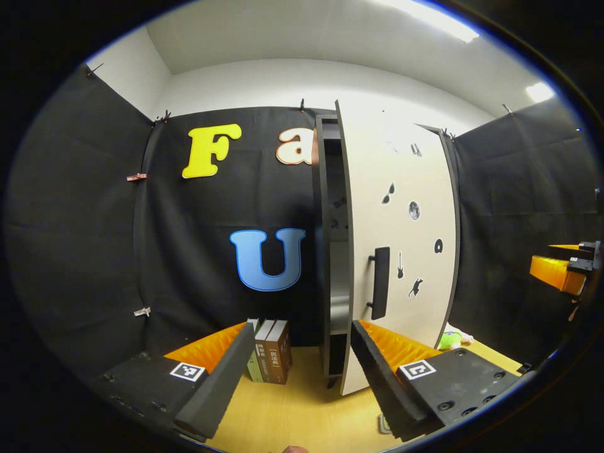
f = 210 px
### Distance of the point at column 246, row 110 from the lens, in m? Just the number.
0.879

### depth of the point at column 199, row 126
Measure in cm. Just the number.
82.8

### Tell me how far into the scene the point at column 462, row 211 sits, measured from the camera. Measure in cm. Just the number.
96.6

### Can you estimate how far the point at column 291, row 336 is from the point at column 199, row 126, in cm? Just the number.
128.9

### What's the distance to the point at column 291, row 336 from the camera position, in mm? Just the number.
833

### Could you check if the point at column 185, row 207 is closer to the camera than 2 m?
yes

